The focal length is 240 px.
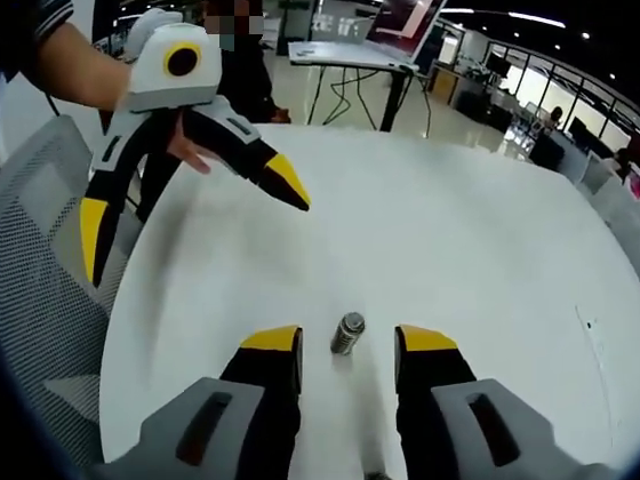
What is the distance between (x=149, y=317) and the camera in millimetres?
170

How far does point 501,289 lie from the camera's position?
0.221 meters

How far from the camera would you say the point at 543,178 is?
0.484m

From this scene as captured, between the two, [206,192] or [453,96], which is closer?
[206,192]

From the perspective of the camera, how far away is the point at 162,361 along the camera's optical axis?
0.482 ft

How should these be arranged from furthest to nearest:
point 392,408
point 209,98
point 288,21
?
point 288,21, point 209,98, point 392,408

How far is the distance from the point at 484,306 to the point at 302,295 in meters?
0.187

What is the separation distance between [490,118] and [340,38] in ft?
11.886

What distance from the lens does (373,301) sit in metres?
0.208

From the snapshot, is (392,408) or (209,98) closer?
(392,408)

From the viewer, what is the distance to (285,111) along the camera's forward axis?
26.95 inches

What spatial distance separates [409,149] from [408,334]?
16.58 inches

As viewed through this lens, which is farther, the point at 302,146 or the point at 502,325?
the point at 302,146

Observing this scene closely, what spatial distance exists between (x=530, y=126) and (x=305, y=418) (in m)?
5.552

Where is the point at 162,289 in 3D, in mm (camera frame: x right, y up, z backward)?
(-148, -49, -190)

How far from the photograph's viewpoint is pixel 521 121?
3.173 metres

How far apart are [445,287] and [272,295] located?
169 millimetres

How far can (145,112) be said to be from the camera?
131mm

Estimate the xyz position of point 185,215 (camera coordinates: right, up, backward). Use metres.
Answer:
(-0.160, 0.026, -0.255)

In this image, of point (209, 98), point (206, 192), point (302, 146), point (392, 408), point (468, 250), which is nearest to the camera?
point (392, 408)

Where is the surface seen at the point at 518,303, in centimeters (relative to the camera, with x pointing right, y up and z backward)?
(23.0, -8.0, -20.8)

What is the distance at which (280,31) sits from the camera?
11.874 feet

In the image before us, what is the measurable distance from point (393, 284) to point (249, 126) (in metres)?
0.195
